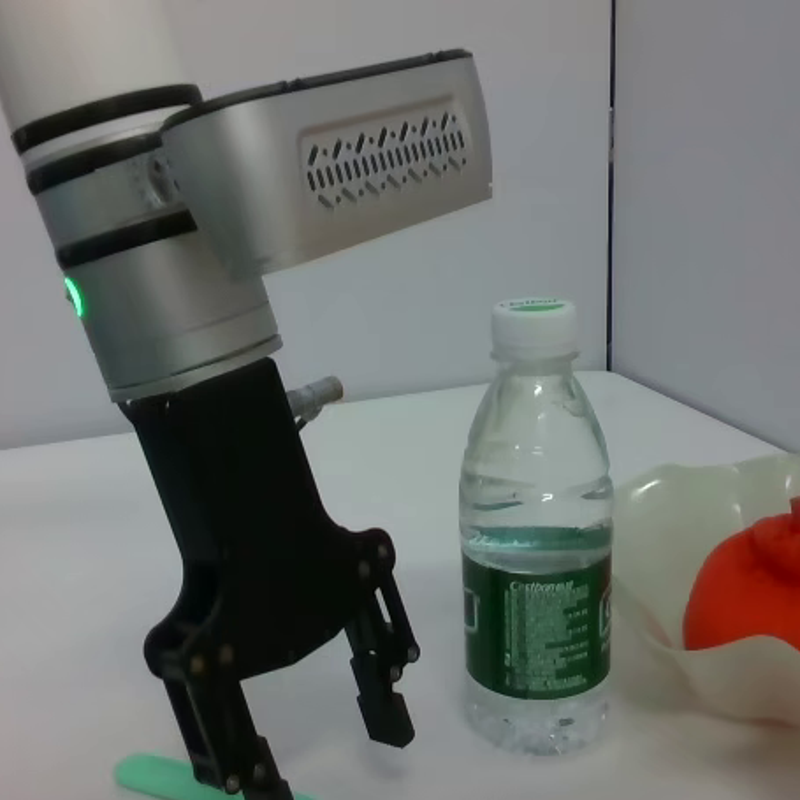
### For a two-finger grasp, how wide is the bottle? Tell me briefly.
Around 5.8 centimeters, I'd say.

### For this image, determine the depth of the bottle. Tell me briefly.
39.3 centimeters, roughly.

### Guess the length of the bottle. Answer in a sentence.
My estimate is 17.7 centimeters.

